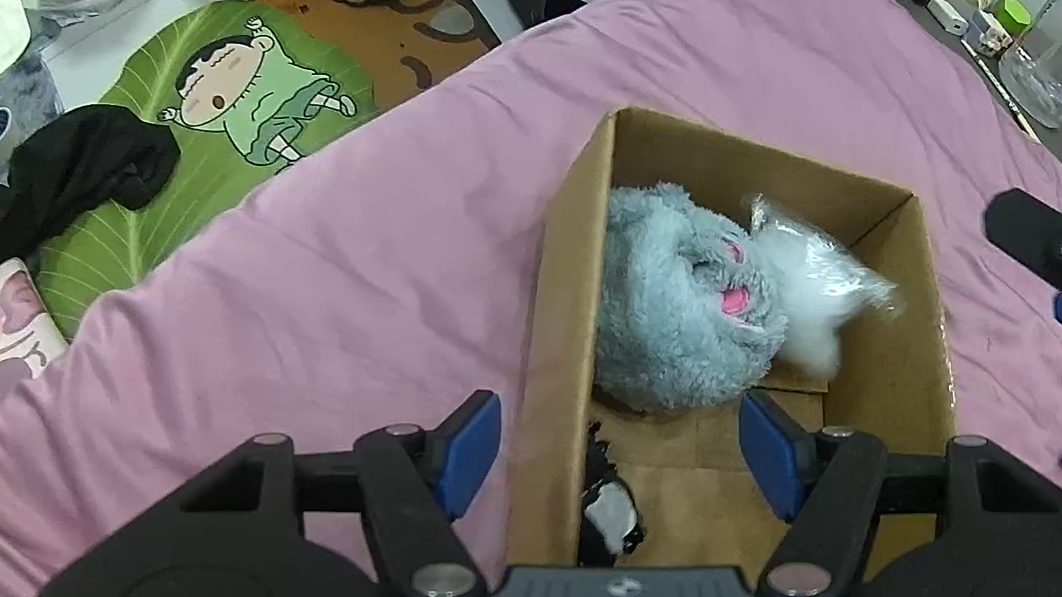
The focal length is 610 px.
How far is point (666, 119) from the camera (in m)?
0.231
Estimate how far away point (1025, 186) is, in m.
0.445
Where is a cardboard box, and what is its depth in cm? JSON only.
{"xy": [702, 507], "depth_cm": 25.1}
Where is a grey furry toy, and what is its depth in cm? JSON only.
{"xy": [689, 319], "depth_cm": 21.5}
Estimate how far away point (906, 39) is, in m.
0.475
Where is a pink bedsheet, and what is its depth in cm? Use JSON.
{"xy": [367, 290], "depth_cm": 25.1}
